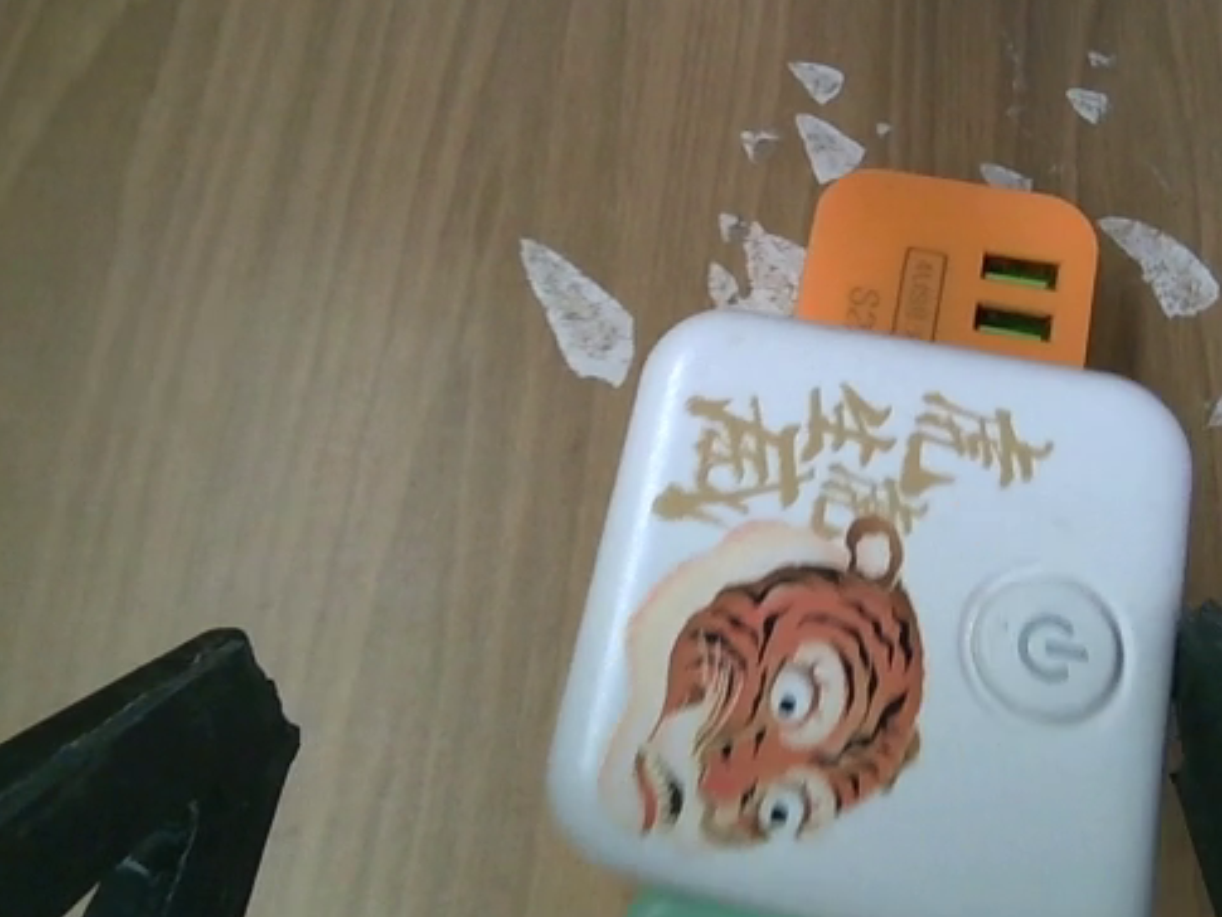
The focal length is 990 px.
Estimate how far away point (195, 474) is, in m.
0.19
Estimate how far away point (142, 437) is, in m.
0.20
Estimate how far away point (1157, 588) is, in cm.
9.3
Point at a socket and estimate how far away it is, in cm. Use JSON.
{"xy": [883, 618], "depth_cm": 9.2}
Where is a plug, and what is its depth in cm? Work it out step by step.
Position in the image: (958, 265)
Endpoints: (810, 238), (1096, 286)
Apparent span = √((1096 − 810)² + (286 − 238)²) = 290 px
Real span ≈ 4.8 cm
Depth = focal length × real span / apparent span = 990 × 4.8 / 290 = 16.4 cm
